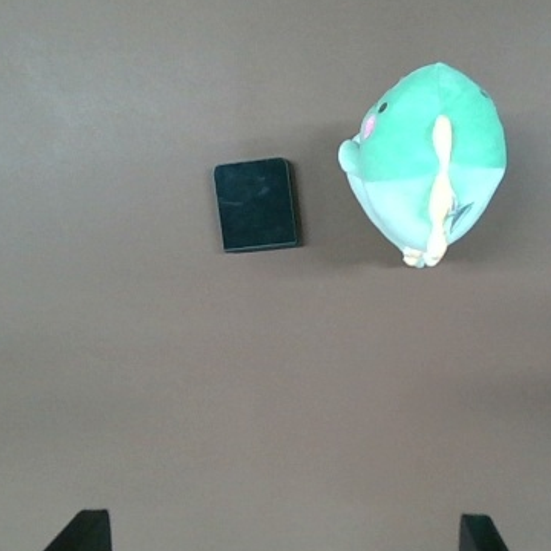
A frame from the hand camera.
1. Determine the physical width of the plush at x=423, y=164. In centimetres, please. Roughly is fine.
12cm
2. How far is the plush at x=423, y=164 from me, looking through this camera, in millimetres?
387mm
